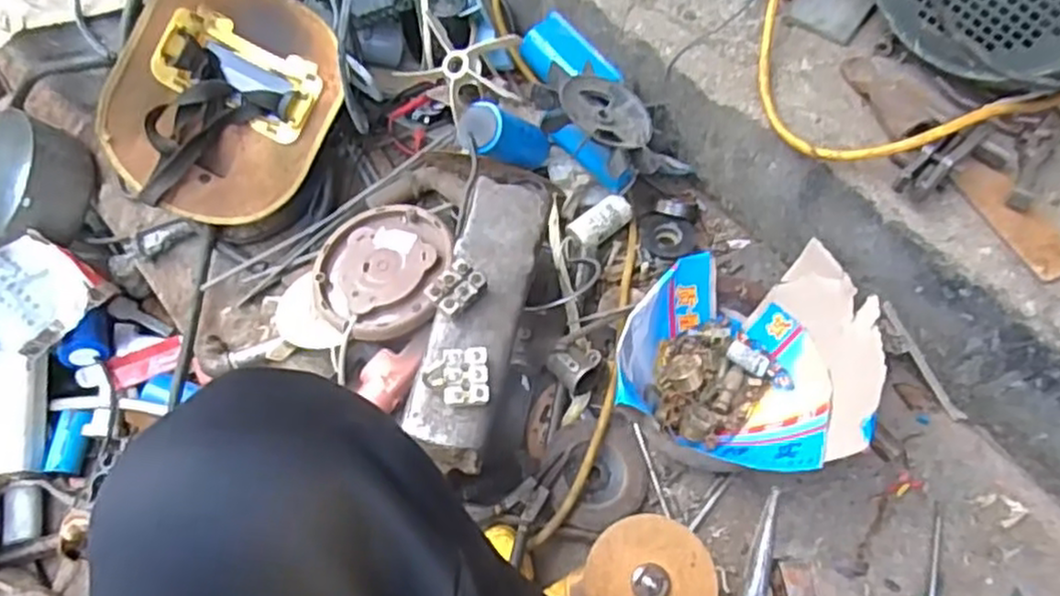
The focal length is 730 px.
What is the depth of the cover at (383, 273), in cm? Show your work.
Edges: (314, 264), (451, 264)
Actual span ≈ 13.5 cm
Apparent span = 451 - 314 = 137 px
Depth = focal length × actual span / apparent span = 730 × 13.5 / 137 = 71.9 cm
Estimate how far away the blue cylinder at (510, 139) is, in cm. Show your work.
Edges: (461, 115), (545, 161)
Actual span ≈ 9.9 cm
Apparent span = √((545 - 461)² + (161 - 115)²) = 96 px
Depth = focal length × actual span / apparent span = 730 × 9.9 / 96 = 75.3 cm
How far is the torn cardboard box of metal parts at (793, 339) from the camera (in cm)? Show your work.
Edges: (615, 356), (885, 354)
Actual span ≈ 23.8 cm
Apparent span = √((885 - 615)² + (356 - 354)²) = 270 px
Depth = focal length × actual span / apparent span = 730 × 23.8 / 270 = 64.3 cm
